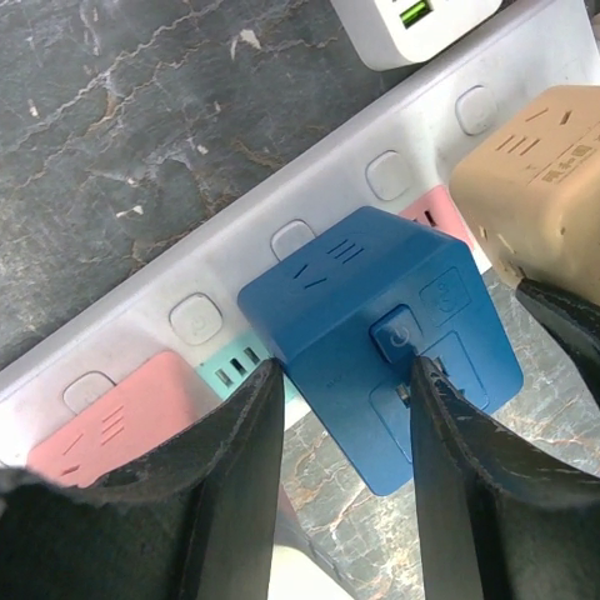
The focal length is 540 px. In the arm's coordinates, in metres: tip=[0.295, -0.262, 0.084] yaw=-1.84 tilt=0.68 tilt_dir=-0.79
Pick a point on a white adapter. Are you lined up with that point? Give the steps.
White adapter: pixel (400, 30)
Where the gripper would land, going straight down: (345, 369)
Error right in the image ≈ 0.040 m
Error up in the image ≈ 0.095 m
Image right, in the arm's axes = (cos(yaw), sin(yaw)) = (cos(-1.84), sin(-1.84)) = (-0.266, -0.964)
Image up, in the arm's axes = (-sin(yaw), cos(yaw)) = (0.964, -0.266)
Move = error right × image right + error up × image up = 0.040 × (-0.266, -0.964) + 0.095 × (0.964, -0.266) = (0.081, -0.064) m
Target = tip + move = (0.295, -0.262) + (0.081, -0.064) = (0.376, -0.326) m
Distance to move = √(0.081² + (-0.064)²) = 0.103 m
Lined up (within 0.02 m)? 0.103 ≥ 0.02, so no
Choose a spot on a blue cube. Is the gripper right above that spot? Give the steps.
Blue cube: pixel (375, 299)
Where the gripper would land, going straight down: (345, 369)
Error right in the image ≈ 0.006 m
Error up in the image ≈ 0.021 m
Image right, in the arm's axes = (cos(yaw), sin(yaw)) = (cos(-1.84), sin(-1.84)) = (-0.266, -0.964)
Image up, in the arm's axes = (-sin(yaw), cos(yaw)) = (0.964, -0.266)
Move = error right × image right + error up × image up = 0.006 × (-0.266, -0.964) + 0.021 × (0.964, -0.266) = (0.019, -0.011) m
Target = tip + move = (0.295, -0.262) + (0.019, -0.011) = (0.314, -0.273) m
Distance to move = √(0.019² + (-0.011)²) = 0.022 m
Lined up (within 0.02 m)? 0.022 ≥ 0.02, so no
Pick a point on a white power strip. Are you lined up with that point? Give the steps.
White power strip: pixel (393, 150)
Where the gripper would land, going straight down: (345, 369)
Error right in the image ≈ 0.038 m
Error up in the image ≈ 0.056 m
Image right, in the arm's axes = (cos(yaw), sin(yaw)) = (cos(-1.84), sin(-1.84)) = (-0.266, -0.964)
Image up, in the arm's axes = (-sin(yaw), cos(yaw)) = (0.964, -0.266)
Move = error right × image right + error up × image up = 0.038 × (-0.266, -0.964) + 0.056 × (0.964, -0.266) = (0.044, -0.052) m
Target = tip + move = (0.295, -0.262) + (0.044, -0.052) = (0.339, -0.314) m
Distance to move = √(0.044² + (-0.052)²) = 0.068 m
Lined up (within 0.02 m)? 0.068 ≥ 0.02, so no
